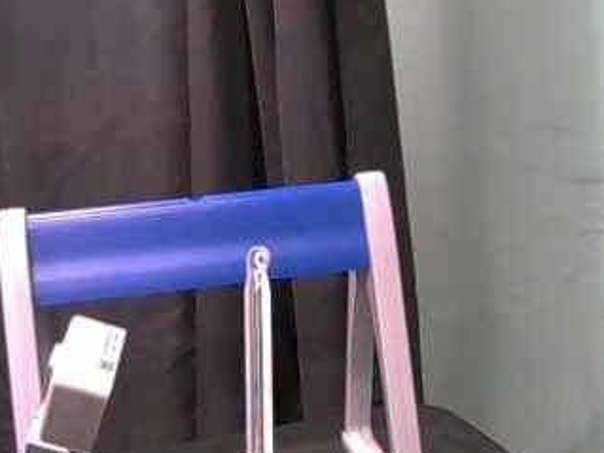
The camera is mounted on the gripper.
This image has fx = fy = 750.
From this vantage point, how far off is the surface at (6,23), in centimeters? 117.3 cm
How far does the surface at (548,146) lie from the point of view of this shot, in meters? 1.047 m
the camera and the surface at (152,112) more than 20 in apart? yes
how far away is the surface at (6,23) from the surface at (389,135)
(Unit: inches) 26.1 in
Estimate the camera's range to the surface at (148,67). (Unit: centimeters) 114.1 cm
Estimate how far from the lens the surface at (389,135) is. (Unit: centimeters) 94.8 cm
